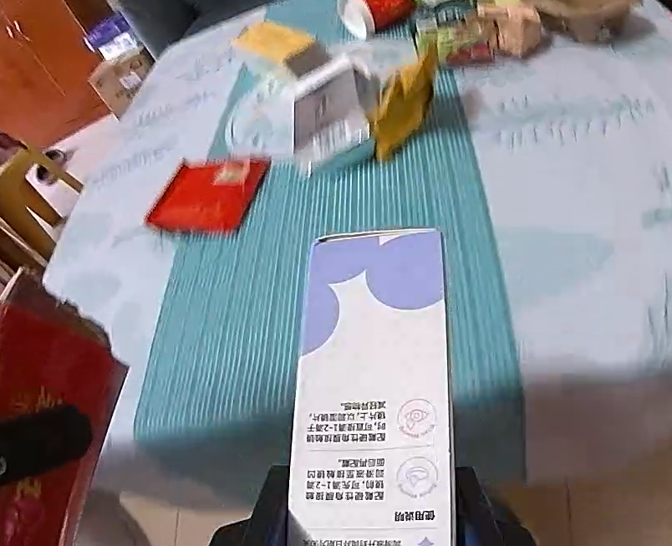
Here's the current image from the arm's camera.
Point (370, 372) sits 113mm from the camera.
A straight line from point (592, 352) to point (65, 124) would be 3036mm long.
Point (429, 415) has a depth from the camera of 104mm.
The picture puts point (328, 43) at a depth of 531mm.
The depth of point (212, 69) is 604mm.
